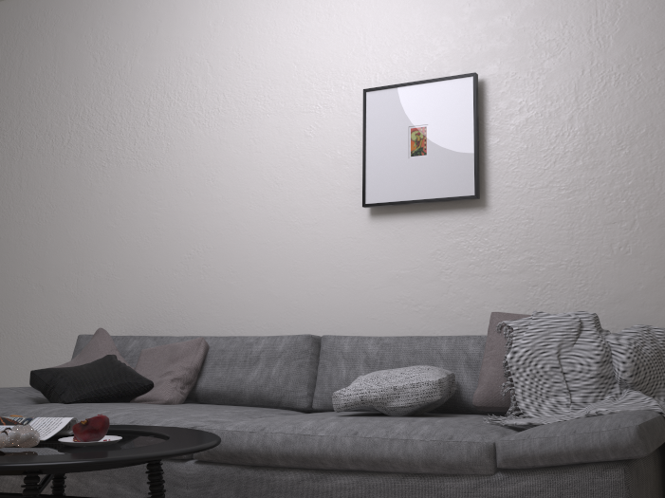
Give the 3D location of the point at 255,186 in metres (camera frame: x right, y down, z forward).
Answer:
(-0.40, -0.32, 4.36)

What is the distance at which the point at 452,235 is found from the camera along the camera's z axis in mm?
3776

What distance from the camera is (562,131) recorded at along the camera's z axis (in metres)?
3.57

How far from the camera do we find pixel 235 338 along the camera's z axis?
3933 millimetres

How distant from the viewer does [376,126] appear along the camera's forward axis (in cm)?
396

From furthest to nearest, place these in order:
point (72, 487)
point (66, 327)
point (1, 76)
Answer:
point (1, 76)
point (66, 327)
point (72, 487)

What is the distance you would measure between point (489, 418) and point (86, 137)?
10.6 feet

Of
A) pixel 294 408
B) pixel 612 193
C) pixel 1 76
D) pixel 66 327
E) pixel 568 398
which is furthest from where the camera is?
pixel 1 76

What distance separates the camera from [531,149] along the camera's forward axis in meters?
3.63

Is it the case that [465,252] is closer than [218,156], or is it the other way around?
[465,252]

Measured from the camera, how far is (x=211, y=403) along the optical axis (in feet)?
13.0

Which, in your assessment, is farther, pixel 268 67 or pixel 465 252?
pixel 268 67

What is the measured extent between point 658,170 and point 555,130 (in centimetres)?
47

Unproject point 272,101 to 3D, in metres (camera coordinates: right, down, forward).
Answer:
(-0.31, -0.77, 4.36)

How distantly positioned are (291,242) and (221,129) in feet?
2.55

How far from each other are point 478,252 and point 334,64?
4.06ft

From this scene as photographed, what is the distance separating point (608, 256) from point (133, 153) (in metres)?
2.72

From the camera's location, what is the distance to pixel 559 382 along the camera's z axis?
2924 millimetres

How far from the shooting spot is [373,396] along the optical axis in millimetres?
2964

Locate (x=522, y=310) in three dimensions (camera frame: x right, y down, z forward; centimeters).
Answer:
(82, 26, 358)

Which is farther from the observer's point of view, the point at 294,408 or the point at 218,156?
the point at 218,156

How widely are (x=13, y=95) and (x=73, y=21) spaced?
0.63 metres

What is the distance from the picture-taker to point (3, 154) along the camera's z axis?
211 inches
